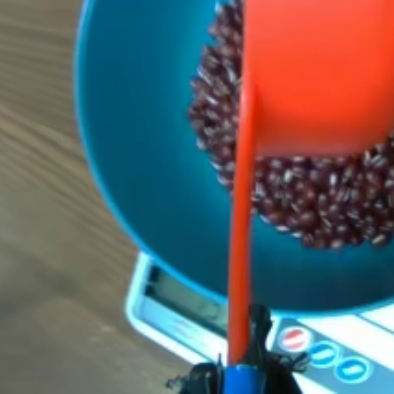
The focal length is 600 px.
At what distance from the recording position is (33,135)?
1.211 feet

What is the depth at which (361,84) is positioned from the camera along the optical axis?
0.334 feet

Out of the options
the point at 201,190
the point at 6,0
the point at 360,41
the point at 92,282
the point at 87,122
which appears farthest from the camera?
the point at 6,0

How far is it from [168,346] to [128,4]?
166 mm

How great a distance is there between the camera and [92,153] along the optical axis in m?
0.22

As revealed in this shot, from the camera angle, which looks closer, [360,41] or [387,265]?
[360,41]

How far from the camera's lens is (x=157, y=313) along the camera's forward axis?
304 millimetres

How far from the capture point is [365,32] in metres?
0.10

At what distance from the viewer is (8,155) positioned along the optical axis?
0.38m

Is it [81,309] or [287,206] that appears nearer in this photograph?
[287,206]

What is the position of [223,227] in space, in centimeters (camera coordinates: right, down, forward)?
(1.1, 1.2, 23.6)

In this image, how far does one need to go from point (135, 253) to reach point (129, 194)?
11.6 centimetres

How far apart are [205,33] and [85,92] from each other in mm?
65

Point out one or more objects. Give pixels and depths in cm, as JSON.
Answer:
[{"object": "beans", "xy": [390, 172], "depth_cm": 21.3}, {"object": "scale", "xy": [383, 383], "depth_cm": 24.7}]

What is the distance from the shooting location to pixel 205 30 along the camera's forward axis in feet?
0.84

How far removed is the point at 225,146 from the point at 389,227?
73mm

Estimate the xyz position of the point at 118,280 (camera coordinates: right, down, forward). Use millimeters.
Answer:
(-42, 46, 336)

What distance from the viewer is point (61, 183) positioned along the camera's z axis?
358 mm
